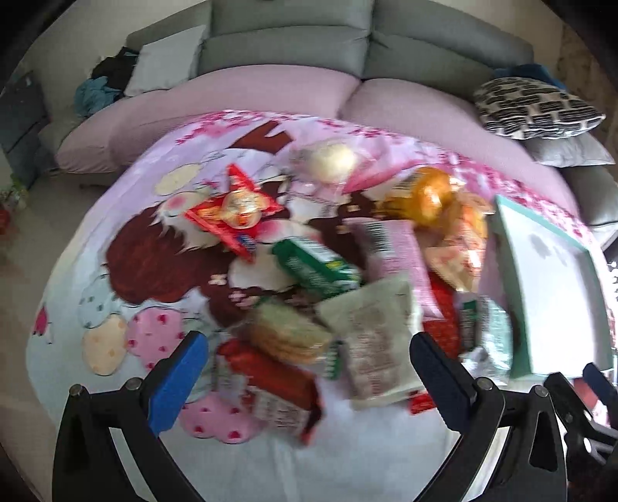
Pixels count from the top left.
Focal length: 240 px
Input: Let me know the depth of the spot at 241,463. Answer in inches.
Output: Depth: 4.6 in.
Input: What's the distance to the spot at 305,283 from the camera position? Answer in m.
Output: Its depth is about 0.166 m.
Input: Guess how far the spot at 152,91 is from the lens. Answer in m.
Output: Roughly 0.665 m from the viewpoint.
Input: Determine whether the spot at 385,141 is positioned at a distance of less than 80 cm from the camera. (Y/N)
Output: Y
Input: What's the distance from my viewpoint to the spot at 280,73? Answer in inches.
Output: About 23.1 in.
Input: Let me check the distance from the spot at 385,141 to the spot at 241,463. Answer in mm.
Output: About 426 mm apart.
